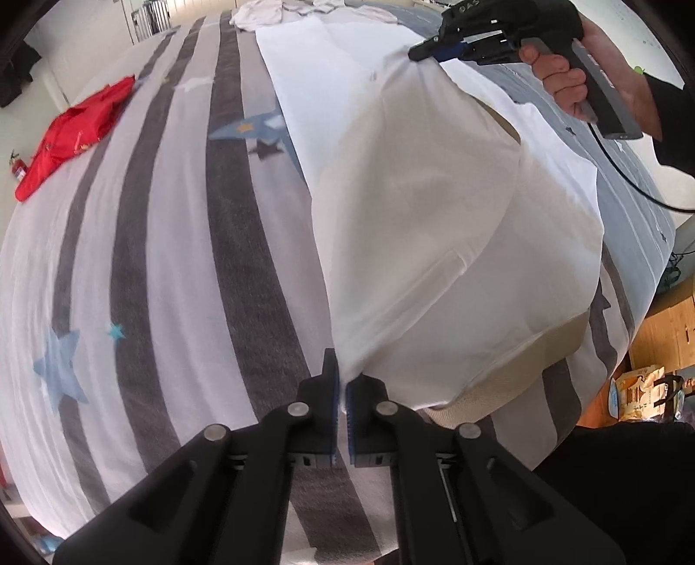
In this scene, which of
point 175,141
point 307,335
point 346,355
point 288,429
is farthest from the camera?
point 175,141

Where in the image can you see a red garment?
(73, 134)

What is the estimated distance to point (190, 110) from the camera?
0.828 feet

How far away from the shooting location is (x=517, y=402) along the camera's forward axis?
0.15 meters

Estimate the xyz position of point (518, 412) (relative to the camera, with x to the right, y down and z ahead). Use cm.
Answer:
(13.5, 9.4, 15.1)

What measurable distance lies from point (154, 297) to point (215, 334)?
0.06 metres

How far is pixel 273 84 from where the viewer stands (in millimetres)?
272

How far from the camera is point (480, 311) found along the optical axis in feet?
0.57

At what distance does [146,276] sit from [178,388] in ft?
0.31

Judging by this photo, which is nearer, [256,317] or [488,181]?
[256,317]

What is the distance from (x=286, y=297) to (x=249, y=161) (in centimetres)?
13.7

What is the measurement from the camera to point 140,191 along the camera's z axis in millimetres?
200

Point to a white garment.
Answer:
(434, 226)

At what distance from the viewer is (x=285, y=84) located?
27.2 centimetres

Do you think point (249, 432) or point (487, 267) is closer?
point (249, 432)

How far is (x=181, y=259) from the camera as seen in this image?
178 millimetres

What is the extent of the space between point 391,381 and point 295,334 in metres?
0.07

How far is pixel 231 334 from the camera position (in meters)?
0.16

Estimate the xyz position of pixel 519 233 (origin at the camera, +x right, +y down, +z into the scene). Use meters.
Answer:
(0.171, -0.051, 0.208)

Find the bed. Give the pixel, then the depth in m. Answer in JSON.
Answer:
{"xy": [173, 260], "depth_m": 0.177}
